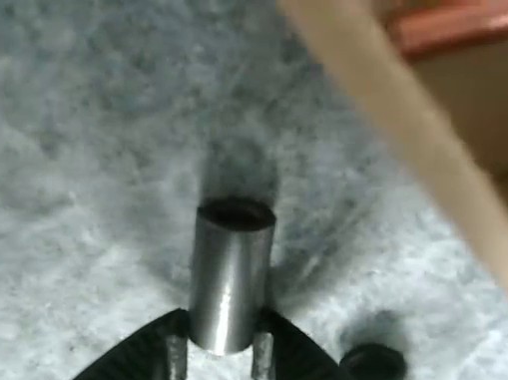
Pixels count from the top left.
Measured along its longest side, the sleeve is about 3.8 cm.
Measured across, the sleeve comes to 1.8 cm.
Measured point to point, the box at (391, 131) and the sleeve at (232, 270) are 5.4 cm apart.
